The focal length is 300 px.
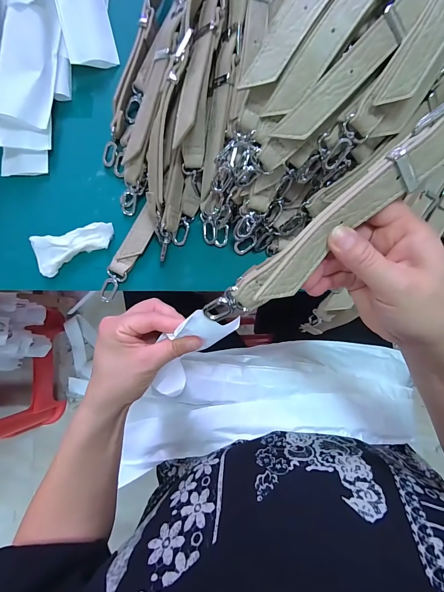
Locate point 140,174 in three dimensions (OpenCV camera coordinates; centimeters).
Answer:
(-9.3, -13.8, 34.1)

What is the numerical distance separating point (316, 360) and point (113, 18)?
1.714 feet

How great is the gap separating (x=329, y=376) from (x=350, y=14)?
36.6cm

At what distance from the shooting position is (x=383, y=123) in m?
0.246

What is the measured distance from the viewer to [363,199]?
0.600 ft

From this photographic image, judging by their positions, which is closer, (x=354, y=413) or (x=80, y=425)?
(x=80, y=425)

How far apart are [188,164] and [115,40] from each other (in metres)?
0.214

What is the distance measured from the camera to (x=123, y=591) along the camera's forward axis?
179 mm

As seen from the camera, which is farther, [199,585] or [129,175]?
[129,175]

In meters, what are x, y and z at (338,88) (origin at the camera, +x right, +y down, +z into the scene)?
(0.089, -0.160, 0.231)

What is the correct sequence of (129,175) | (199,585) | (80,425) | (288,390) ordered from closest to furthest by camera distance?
1. (199,585)
2. (80,425)
3. (129,175)
4. (288,390)

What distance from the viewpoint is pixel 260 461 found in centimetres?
24.7

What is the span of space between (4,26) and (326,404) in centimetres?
58.4

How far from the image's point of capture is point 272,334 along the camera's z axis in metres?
0.832

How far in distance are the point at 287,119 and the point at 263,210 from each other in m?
0.082

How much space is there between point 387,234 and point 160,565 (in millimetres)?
256

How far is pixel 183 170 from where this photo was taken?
33.0cm

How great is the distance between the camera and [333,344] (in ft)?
1.524

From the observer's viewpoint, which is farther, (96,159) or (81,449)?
(96,159)

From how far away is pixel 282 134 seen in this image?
24.2 centimetres

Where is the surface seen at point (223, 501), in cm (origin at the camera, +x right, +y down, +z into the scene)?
(0.1, 15.1, 22.1)

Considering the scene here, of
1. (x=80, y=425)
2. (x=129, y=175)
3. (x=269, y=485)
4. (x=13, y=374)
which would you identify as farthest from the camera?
(x=13, y=374)

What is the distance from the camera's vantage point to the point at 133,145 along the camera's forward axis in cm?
32.8
